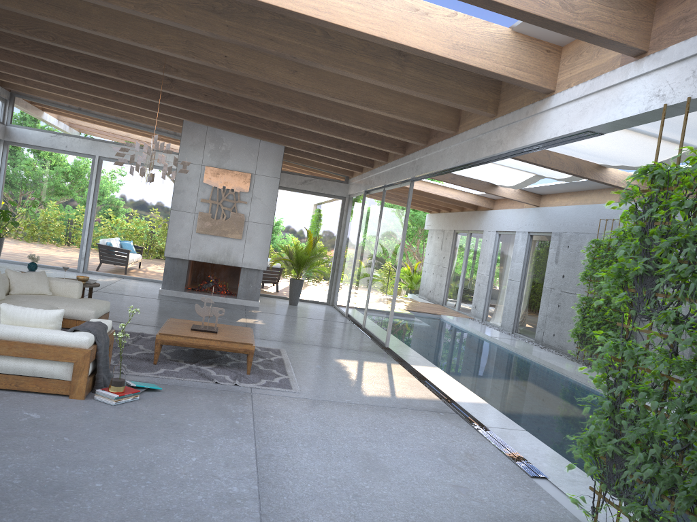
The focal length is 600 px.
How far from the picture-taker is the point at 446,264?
19570mm

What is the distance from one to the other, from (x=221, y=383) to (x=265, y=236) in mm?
6507

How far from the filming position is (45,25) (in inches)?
299

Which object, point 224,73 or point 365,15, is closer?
point 365,15

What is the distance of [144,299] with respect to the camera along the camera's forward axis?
11083 mm

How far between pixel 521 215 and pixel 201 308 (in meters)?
10.0

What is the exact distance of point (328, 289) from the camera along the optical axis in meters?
14.8

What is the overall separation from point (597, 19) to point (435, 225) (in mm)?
17484

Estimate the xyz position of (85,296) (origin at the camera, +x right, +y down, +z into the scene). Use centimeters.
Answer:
(-451, 61, 1035)

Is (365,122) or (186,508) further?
(365,122)

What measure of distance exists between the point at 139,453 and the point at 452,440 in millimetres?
2701

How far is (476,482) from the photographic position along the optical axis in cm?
445

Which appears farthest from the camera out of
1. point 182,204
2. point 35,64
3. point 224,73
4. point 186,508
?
point 182,204

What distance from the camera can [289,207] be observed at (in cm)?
1453

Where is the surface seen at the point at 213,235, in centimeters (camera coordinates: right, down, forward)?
(-272, -51, 1216)

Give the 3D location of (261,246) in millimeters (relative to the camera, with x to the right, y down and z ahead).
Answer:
(-1788, -299, 12337)

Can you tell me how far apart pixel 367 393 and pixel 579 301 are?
6389 mm

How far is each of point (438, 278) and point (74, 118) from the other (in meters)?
11.9

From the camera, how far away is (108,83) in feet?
32.7

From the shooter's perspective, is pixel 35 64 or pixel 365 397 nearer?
pixel 365 397

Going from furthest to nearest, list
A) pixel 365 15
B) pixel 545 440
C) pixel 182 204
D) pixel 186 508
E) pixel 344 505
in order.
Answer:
pixel 182 204
pixel 545 440
pixel 365 15
pixel 344 505
pixel 186 508

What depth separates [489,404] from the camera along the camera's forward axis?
6.95 m

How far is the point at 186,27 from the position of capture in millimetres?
5720
